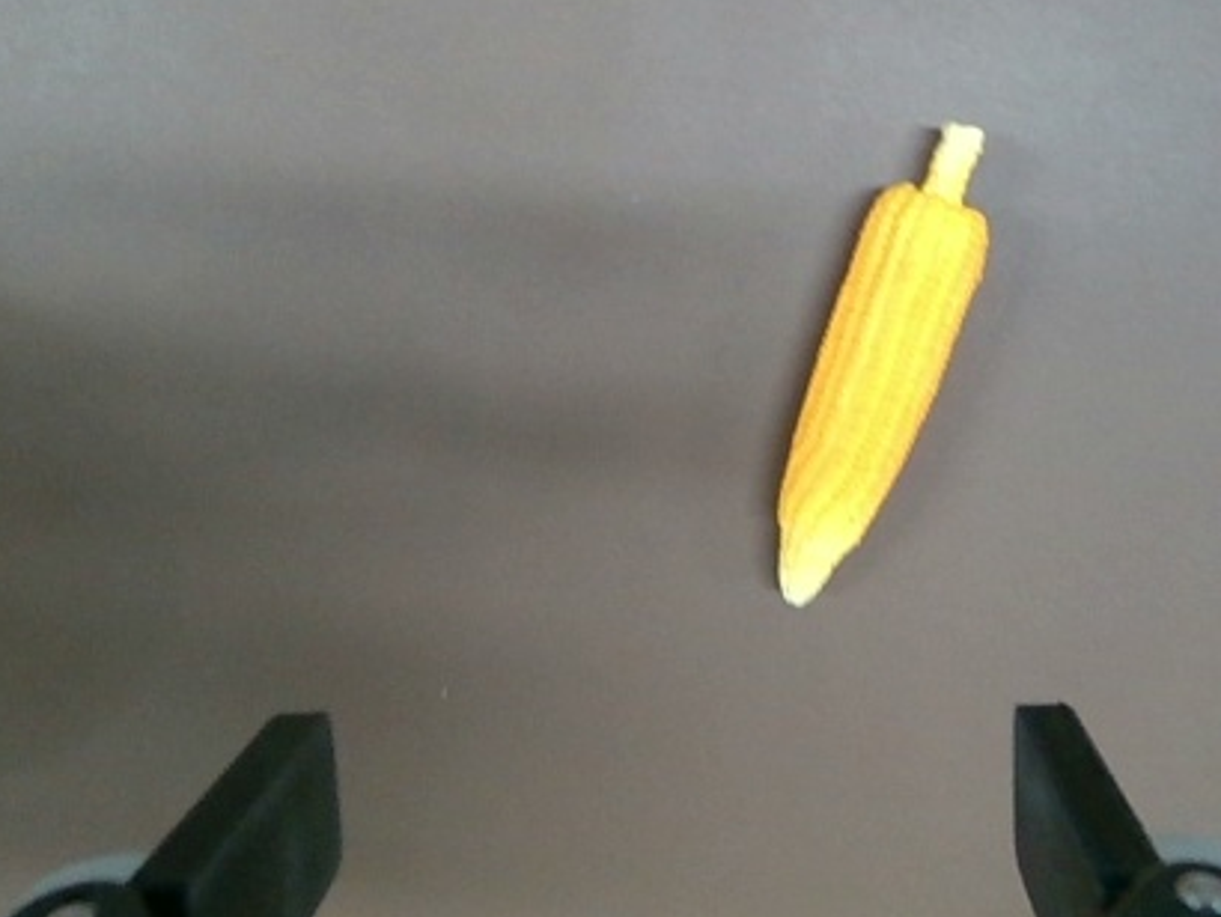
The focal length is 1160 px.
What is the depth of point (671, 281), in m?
0.494
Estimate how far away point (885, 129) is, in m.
0.483
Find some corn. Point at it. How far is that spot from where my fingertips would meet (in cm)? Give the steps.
Where the fingertips would meet: at (678, 722), depth ≈ 16.4 cm
Corn: at (888, 364), depth ≈ 45.3 cm
Forward = object depth − fingertip depth = 45.3 − 16.4 = 28.9 cm
Right of the fingertips ≈ 6.3 cm
Down from the fingertips ≈ -3.5 cm
Total distance = √(forward² + right² + down²) = √(28.9² + 6.3² + (-3.5)²) = 29.8 cm
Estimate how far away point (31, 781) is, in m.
0.533
